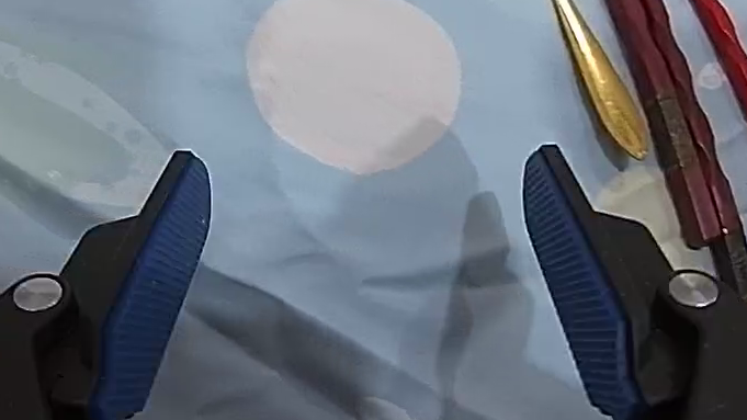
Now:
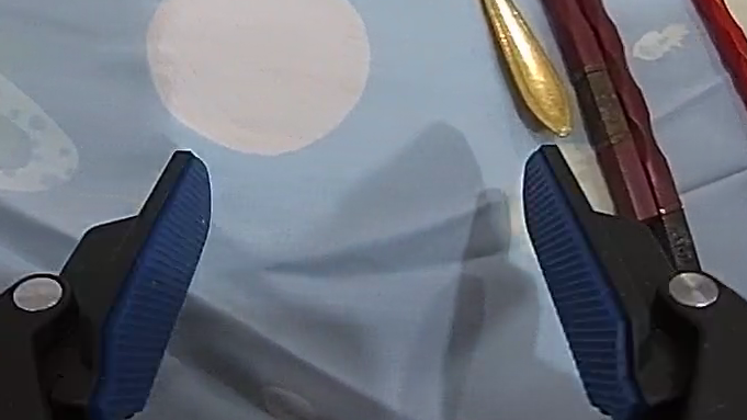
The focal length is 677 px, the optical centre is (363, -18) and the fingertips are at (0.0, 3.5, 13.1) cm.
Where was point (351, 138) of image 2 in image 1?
[447, 158]
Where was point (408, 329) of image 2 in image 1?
[494, 340]
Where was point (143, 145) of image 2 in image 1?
[244, 160]
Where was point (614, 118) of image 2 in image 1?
[683, 143]
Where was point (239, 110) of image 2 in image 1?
[339, 128]
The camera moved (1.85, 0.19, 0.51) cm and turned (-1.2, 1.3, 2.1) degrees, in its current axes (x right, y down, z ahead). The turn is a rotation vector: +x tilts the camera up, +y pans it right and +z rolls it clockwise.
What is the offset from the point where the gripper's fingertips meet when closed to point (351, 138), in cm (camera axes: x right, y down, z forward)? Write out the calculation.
Same point in image 1: (447, 158)
Lens distortion: small
Without the rotation = (447, 158) rotated by (1.2, -1.3, -2.1) degrees = (437, 140)
Parallax in x = 437 − 351 = 86 px
Pixels from centre = 437 − 363 = 74 px
Depth = (focal length × move right − pixels from centre × move ahead) / parallax = (677 × 1.85 − 74 × 0.51) / 86 = (1252.45 − 37.74) / 86 = 1214.71 / 86 = 14.1 cm
Right of the camera = (x − centre x) × depth / focal length = (351 − 363) × 14.1 / 677 = -0.2 cm
Down from the camera = (y − centre y) × depth / focal length = (138 − (-18)) × 14.1 / 677 = 3.2 cm
Offset = (right, down, depth) − fingertips = (-0.2, 3.2, 14.1) − (0.0, 3.5, 13.1) = (-0.2, -0.3, 1.0) cm
Between the fingers? maybe
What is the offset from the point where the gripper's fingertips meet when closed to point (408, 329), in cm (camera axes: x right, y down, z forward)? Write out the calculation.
Same point in image 1: (494, 340)
Lens distortion: too large to triangulate
Estimated depth ≈ 12.0 cm
Right of the camera ≈ 0.9 cm
Down from the camera ≈ 6.8 cm
Offset = (right, down, depth) − fingertips = (0.9, 6.8, 12.0) − (0.0, 3.5, 13.1) = (0.9, 3.3, -1.1) cm
Between the fingers? no
